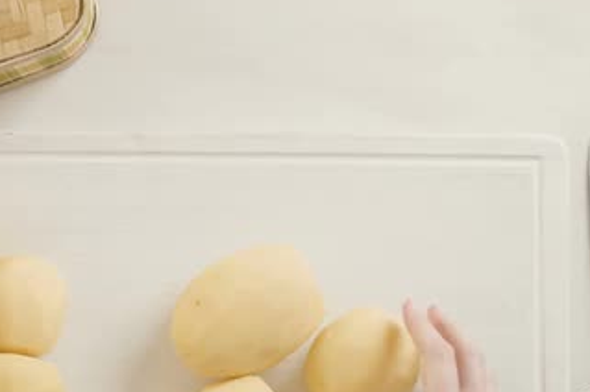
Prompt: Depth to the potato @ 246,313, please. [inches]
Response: That's 38.9 in.

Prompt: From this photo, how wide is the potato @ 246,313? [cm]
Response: Roughly 7.5 cm.

